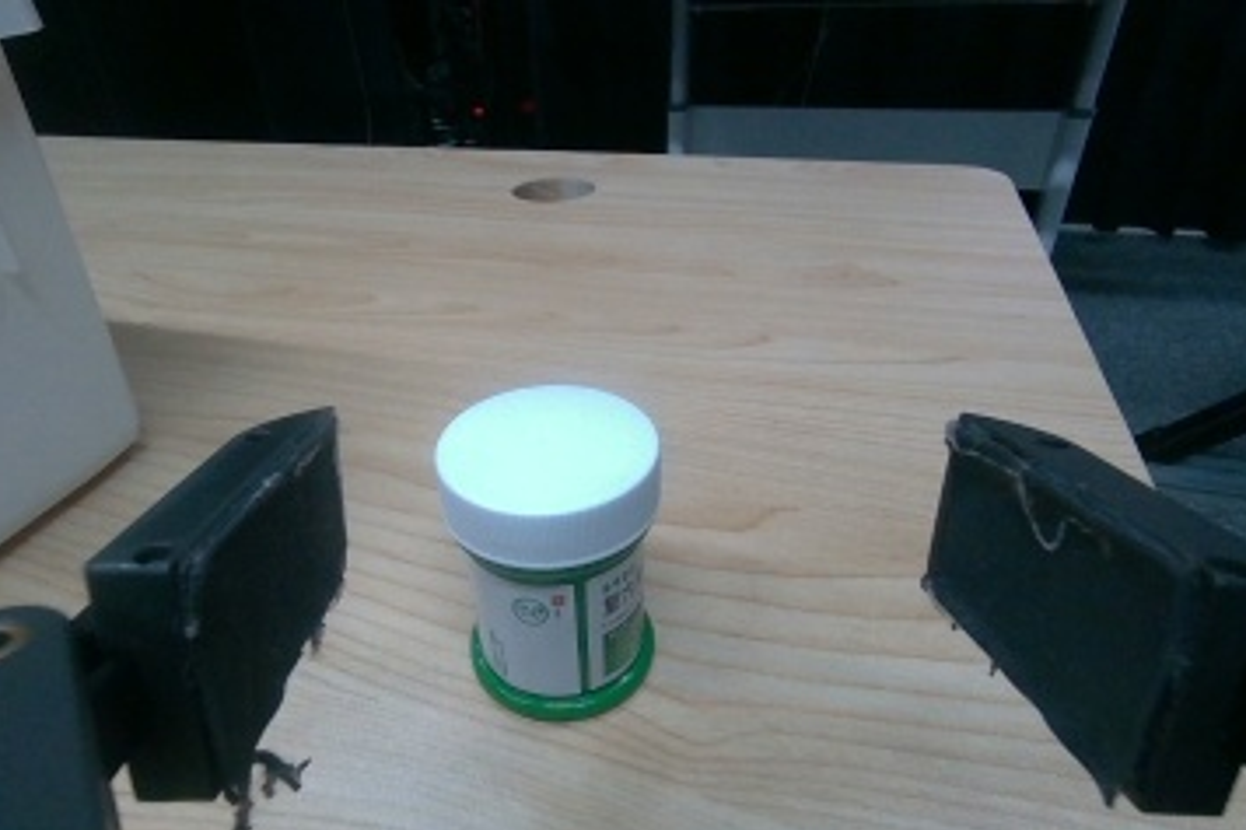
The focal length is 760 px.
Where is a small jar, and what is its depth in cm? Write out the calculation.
Position in the image: (551, 450)
Edge pixels: (536, 387), (591, 715)
Size in pixels = √((591 − 536)² + (715 − 387)²) = 333 px
Actual size ≈ 6.6 cm
Distance = focal length × actual size / size in pixels = 760 × 6.6 / 333 = 15.1 cm
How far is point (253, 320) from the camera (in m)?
0.318
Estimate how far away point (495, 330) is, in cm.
29.9
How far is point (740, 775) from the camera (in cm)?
14.0
